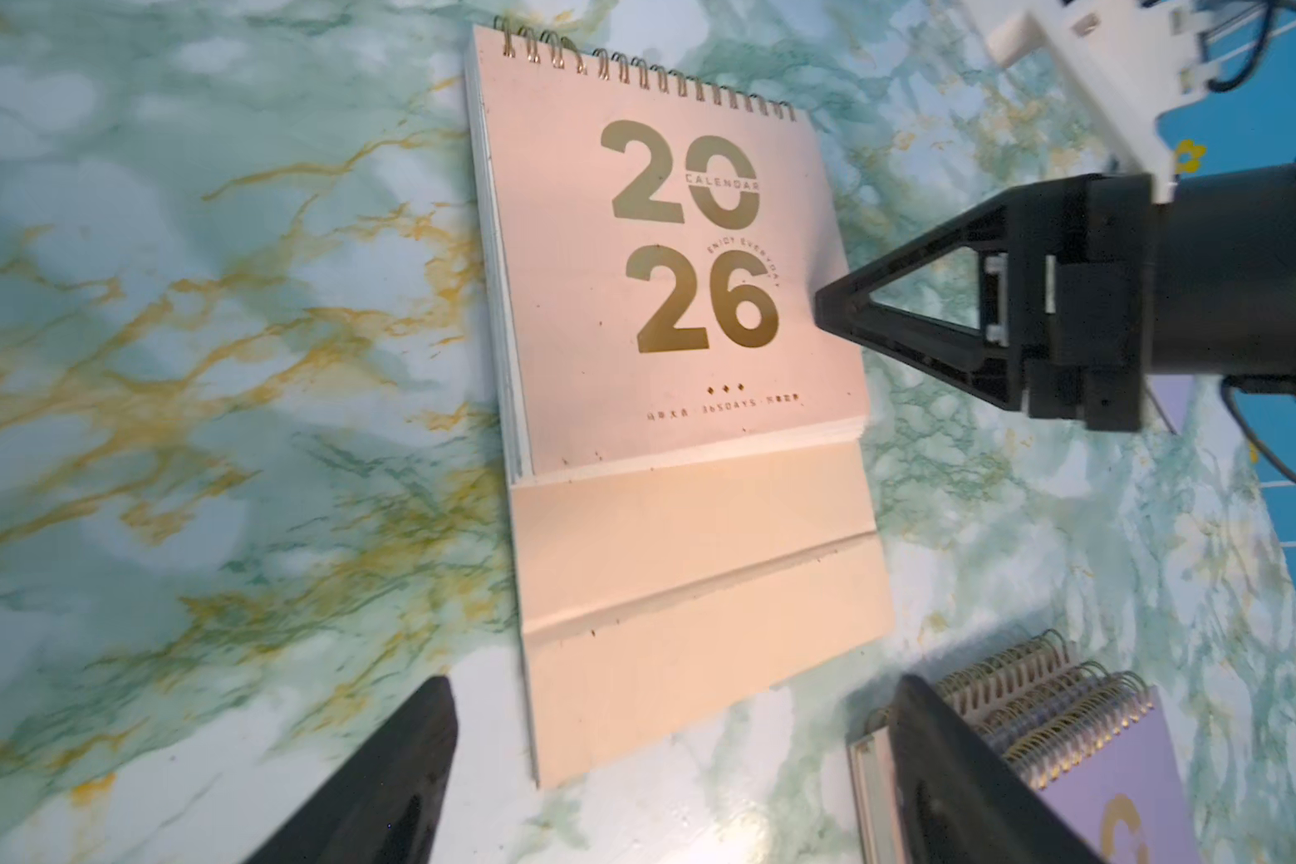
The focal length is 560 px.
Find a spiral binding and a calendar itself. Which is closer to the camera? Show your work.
Spiral binding: at (650, 76), depth ≈ 22.0 cm
Calendar itself: at (683, 408), depth ≈ 19.4 cm
Comparison: 19.4 < 22.0
Closer to the camera: calendar itself
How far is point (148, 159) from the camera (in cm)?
13.9
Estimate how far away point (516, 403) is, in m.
0.165
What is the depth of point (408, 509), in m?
0.152
